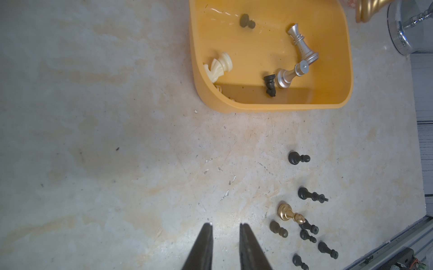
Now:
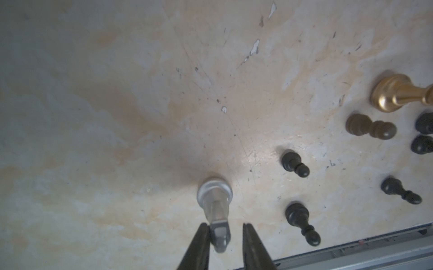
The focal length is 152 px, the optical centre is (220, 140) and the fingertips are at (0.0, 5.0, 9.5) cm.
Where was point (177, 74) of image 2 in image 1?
[188, 206]
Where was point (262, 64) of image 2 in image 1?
[230, 200]
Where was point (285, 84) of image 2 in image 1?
[240, 208]
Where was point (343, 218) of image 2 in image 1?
out of view
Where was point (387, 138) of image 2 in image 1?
[285, 237]
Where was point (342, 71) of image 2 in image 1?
[264, 201]
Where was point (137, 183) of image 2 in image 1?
out of view
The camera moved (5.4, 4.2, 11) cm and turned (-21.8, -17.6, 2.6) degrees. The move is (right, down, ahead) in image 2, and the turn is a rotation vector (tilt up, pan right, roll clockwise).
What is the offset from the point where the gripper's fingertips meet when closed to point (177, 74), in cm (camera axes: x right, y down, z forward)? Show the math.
In image 1: (188, 206)
Lens distortion: small, but non-square pixels can throw off triangulation
Estimated depth ≈ 10.1 cm
Right of the camera ≈ -2.9 cm
Down from the camera ≈ -4.2 cm
Offset = (right, down, depth) − fingertips = (-2.9, -4.2, 10.1) − (0.0, 5.0, 9.5) = (-2.9, -9.2, 0.6) cm
Is that point where the fingertips would close? no
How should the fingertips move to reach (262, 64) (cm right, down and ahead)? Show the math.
In image 1: (230, 200)
Lens distortion: small, but non-square pixels can throw off triangulation
Estimated depth ≈ 10.3 cm
Right of the camera ≈ 2.9 cm
Down from the camera ≈ -4.9 cm
Offset = (right, down, depth) − fingertips = (2.9, -4.9, 10.3) − (0.0, 5.0, 9.5) = (2.9, -9.9, 0.8) cm
Is that point where the fingertips would close? no
